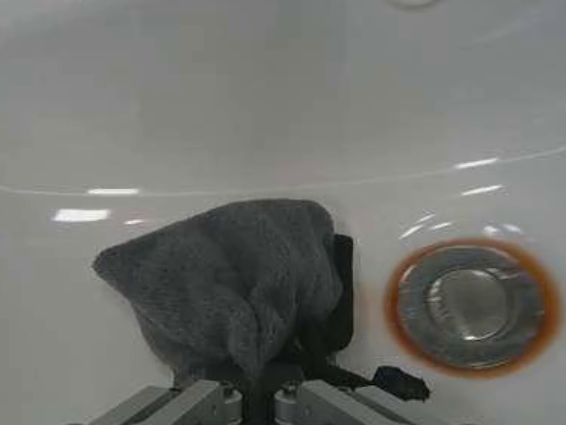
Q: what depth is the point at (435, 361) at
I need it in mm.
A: 250 mm
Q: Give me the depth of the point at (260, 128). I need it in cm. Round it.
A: 27 cm
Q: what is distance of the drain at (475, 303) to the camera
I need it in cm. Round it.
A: 25 cm
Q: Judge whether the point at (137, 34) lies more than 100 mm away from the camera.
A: yes
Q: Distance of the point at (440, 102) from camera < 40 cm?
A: yes
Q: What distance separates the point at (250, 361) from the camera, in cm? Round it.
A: 17 cm
